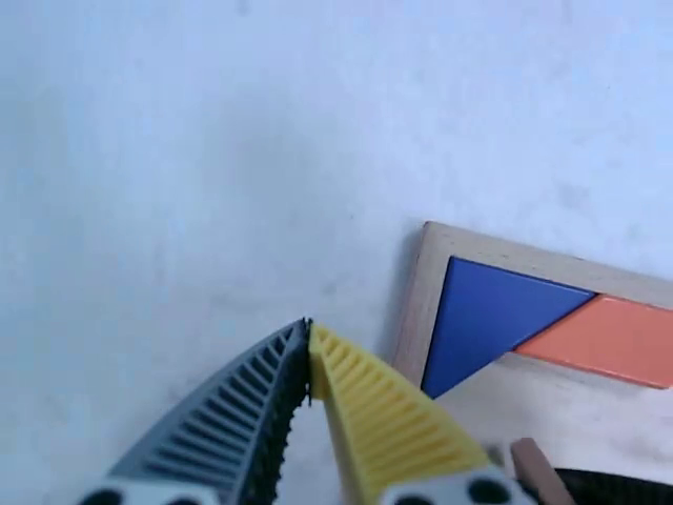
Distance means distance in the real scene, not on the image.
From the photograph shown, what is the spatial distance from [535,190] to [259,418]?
0.410ft

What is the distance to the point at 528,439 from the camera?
145 millimetres

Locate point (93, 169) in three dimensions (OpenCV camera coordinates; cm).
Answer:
(-8.3, -2.9, 16.3)

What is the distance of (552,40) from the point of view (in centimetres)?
17.6

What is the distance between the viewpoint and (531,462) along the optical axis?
13.5 cm

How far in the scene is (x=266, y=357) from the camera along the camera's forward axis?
112 millimetres

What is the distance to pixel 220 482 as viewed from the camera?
0.08 meters

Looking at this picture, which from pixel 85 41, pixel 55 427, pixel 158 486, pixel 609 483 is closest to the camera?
pixel 158 486

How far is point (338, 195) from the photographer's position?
0.16 m

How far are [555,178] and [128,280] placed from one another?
150 millimetres

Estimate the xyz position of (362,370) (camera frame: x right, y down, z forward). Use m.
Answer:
(0.006, 0.026, 0.105)

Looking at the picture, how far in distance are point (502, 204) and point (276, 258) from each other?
0.263 feet

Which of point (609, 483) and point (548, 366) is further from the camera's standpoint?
point (548, 366)

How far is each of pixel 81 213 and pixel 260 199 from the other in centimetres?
6.0

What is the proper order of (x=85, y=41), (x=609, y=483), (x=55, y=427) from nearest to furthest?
(x=609, y=483) < (x=55, y=427) < (x=85, y=41)

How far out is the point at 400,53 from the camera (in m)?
0.17

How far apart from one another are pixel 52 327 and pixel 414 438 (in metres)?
0.13

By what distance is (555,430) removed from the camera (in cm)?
15.2

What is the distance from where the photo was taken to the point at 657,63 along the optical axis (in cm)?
17.6

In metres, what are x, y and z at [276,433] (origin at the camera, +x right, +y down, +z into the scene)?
(-0.012, 0.035, 0.094)

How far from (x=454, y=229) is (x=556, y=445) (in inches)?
2.98

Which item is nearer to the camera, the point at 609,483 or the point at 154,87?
the point at 609,483

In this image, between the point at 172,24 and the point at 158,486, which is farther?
the point at 172,24
